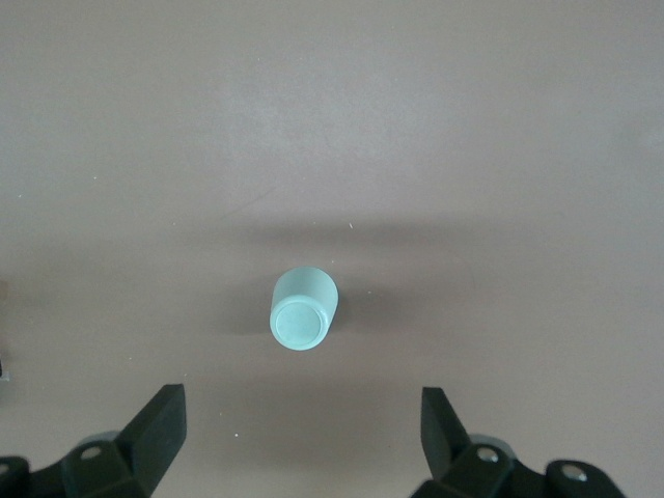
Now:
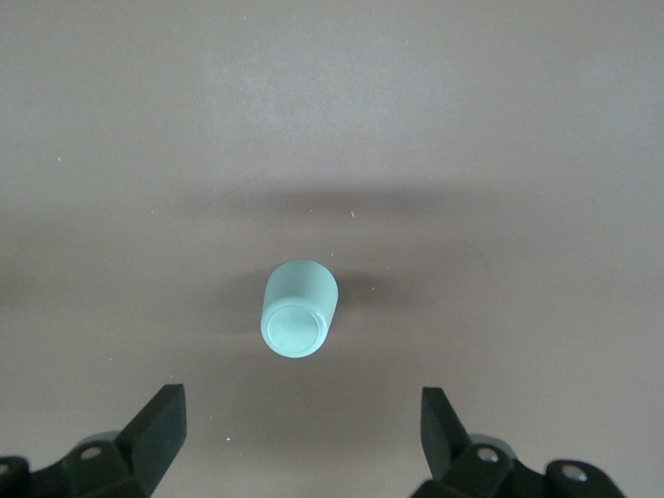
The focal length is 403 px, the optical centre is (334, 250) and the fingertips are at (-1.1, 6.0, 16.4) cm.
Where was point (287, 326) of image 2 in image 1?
[293, 321]
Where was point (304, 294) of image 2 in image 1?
[309, 293]
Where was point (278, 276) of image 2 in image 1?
[286, 278]
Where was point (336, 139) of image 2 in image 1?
[336, 160]
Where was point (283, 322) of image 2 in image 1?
[290, 317]
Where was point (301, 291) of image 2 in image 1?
[306, 290]
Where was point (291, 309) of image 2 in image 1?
[297, 306]
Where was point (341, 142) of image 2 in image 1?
[341, 163]
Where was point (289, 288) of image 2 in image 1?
[296, 288]
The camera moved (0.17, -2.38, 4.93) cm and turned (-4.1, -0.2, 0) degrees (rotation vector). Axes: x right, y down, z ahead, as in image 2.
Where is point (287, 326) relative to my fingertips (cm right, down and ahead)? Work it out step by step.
In image 1: (293, 321)
Lens distortion: small
Without the rotation = (293, 321) rotated by (4.1, 0.2, 0) degrees = (295, 292)
Disparity in y = 292 - 326 = -34 px
Pixels from centre = 292 - 250 = 42 px
Depth = (focal length * move down - pixels from centre * move ahead) / disparity = (403 * (-2.38) - 42 * 4.93) / (-34) = (-959.14 - 207.06) / (-34) = -1166.2 / (-34) = 34.3 cm
Right of the camera = (x - centre x) * depth / focal length = (287 - 334) * 34.3 / 403 = -4.0 cm
Down from the camera = (y - centre y) * depth / focal length = (326 - 250) * 34.3 / 403 = 6.5 cm
Offset = (right, down, depth) - fingertips = (-4.0, 6.5, 34.3) - (-1.1, 6.0, 16.4) = (-2.9, 0.5, 17.9) cm
If I closed now, would that point be between the fingertips? no
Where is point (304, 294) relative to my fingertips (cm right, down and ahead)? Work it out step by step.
In image 1: (309, 293)
Lens distortion: small
Without the rotation = (309, 293) rotated by (4.1, 0.2, 0) degrees = (311, 264)
Disparity in y = 264 - 294 = -30 px
Pixels from centre = 264 - 250 = 14 px
Depth = (focal length * move down - pixels from centre * move ahead) / disparity = (403 * (-2.38) - 14 * 4.93) / (-30) = (-959.14 - 69.02) / (-30) = -1028.16 / (-30) = 34.3 cm
Right of the camera = (x - centre x) * depth / focal length = (304 - 334) * 34.3 / 403 = -2.6 cm
Down from the camera = (y - centre y) * depth / focal length = (294 - 250) * 34.3 / 403 = 3.7 cm
Offset = (right, down, depth) - fingertips = (-2.6, 3.7, 34.3) - (-1.1, 6.0, 16.4) = (-1.5, -2.3, 17.9) cm
If I closed now, would that point be between the fingertips? no
